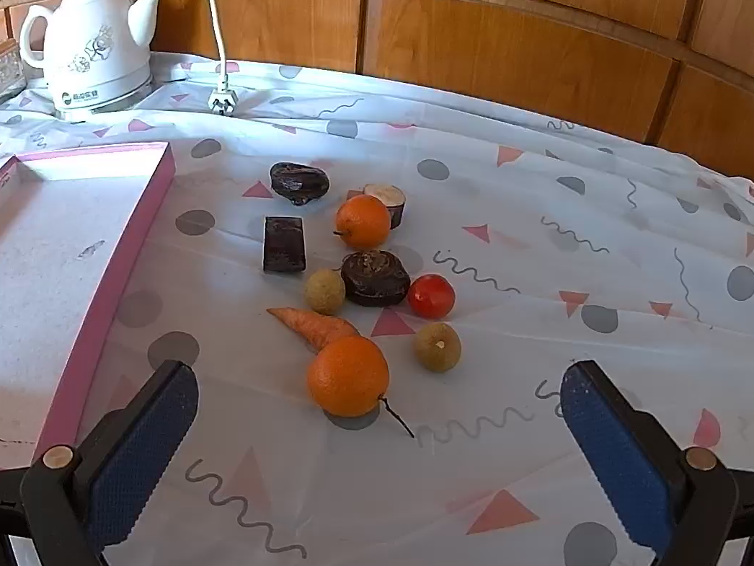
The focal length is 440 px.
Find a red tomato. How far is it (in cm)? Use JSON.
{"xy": [430, 295], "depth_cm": 26.7}
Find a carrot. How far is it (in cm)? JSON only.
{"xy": [315, 326], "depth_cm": 24.2}
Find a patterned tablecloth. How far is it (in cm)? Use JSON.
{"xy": [652, 365], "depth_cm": 25.2}
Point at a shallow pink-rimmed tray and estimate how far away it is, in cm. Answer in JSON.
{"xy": [143, 219], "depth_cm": 29.3}
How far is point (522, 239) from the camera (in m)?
0.353
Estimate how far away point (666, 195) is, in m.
0.386
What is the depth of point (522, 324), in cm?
27.8
